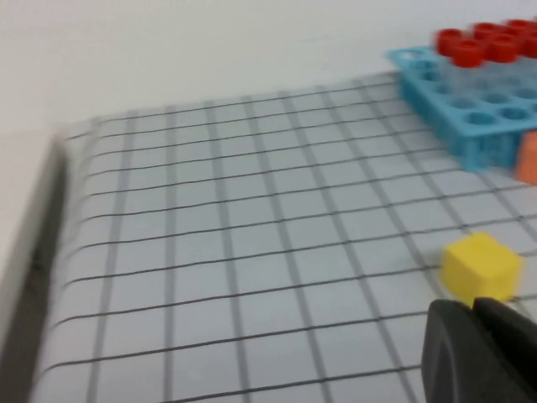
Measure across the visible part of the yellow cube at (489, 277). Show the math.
Physical span ~ 5.8 cm
Edges: (444, 249), (515, 293)
Span in pixels = sqrt((515 - 444)**2 + (293 - 249)**2) = 84 px
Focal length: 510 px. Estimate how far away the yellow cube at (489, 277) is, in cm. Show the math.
Depth = focal length * physical span / span in pixels = 510 * 5.8 / 84 = 35.2 cm
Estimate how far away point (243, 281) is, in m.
0.383
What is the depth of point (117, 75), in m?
0.610
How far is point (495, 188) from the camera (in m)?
0.458
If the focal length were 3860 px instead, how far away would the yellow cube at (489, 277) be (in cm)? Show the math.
Depth = focal length * physical span / span in pixels = 3860 * 5.8 / 84 = 266.5 cm
